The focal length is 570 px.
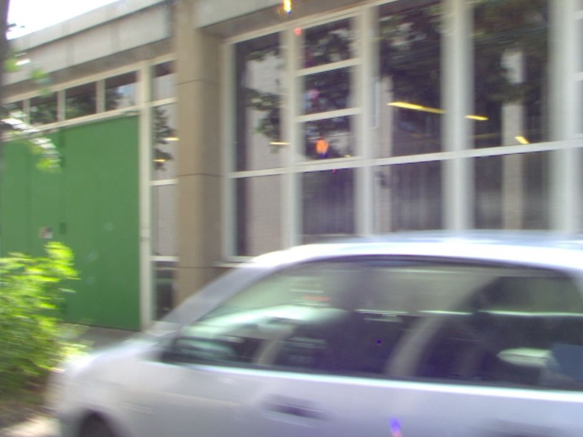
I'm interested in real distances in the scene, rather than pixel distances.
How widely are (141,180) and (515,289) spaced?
326 inches

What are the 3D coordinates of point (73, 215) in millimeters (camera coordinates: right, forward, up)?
(-3888, 10745, 29)

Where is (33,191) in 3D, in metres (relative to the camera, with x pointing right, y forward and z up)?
(-4.90, 11.57, 0.48)

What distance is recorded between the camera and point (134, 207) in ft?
31.7

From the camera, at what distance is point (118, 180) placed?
32.6 ft

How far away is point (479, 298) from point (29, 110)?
11.2m

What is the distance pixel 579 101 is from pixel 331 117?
2.98 metres

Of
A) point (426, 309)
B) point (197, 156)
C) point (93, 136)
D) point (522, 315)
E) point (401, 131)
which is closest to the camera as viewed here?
point (426, 309)

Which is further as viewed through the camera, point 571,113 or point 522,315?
point 571,113

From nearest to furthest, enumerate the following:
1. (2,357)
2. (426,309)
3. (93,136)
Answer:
(426,309) < (2,357) < (93,136)

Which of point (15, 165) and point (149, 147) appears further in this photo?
point (15, 165)

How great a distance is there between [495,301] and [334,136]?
22628mm

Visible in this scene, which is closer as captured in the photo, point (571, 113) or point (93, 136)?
point (571, 113)

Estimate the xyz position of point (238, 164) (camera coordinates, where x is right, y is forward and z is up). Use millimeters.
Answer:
(-758, 8567, 764)

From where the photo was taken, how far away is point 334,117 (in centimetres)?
726

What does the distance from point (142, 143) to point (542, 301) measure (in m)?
8.50

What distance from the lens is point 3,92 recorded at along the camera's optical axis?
18.8ft

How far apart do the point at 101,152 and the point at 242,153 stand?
301cm

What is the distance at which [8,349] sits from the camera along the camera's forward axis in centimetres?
539

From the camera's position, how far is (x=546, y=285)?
1.75 metres

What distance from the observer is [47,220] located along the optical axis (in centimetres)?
1120

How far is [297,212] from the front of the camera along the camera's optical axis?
24.8 feet

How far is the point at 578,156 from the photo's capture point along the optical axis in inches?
211
